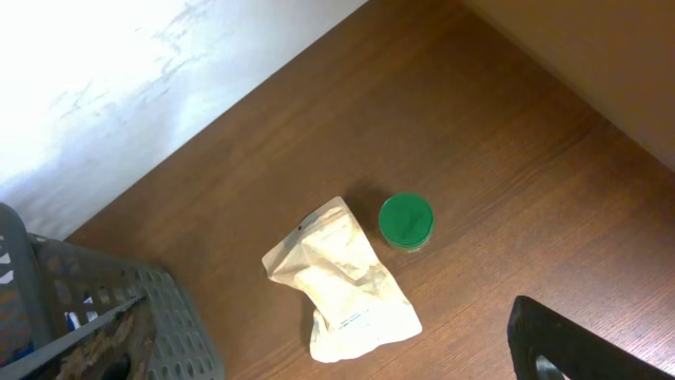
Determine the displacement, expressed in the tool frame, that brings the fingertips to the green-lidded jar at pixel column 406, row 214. 85 millimeters to the right, then 130 millimeters down, then 294 millimeters forward
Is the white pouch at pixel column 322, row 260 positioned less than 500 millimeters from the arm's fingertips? yes
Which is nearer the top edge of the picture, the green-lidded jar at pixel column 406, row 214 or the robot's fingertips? the green-lidded jar at pixel column 406, row 214
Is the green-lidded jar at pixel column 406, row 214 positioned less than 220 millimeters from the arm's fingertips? no
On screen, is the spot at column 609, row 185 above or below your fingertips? above
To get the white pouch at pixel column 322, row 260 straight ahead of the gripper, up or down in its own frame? down
